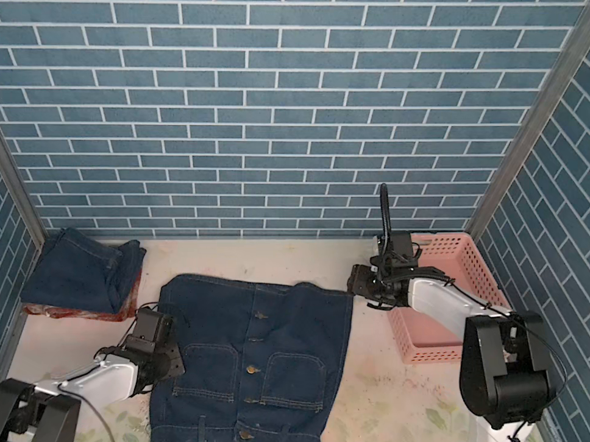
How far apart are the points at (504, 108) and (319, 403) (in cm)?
76.0
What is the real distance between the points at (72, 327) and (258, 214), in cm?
55.7
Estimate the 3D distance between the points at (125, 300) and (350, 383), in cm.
55.4
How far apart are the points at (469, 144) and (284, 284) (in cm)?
54.6
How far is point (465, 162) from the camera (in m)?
1.091
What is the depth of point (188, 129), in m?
1.019
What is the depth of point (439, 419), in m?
0.918
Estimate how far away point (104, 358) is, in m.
0.635
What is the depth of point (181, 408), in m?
0.919
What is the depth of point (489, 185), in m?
1.149
